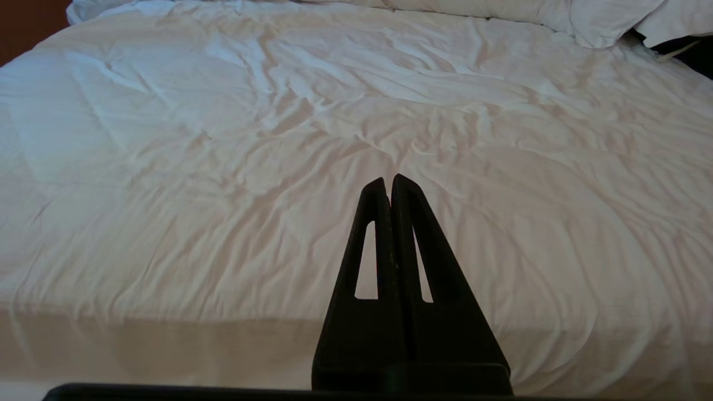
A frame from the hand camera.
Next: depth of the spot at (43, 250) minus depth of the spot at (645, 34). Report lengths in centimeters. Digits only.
-49

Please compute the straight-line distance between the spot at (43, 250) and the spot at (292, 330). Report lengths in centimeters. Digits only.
31

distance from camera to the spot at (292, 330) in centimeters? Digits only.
41

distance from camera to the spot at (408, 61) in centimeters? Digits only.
86

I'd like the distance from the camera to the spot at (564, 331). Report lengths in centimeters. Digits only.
40

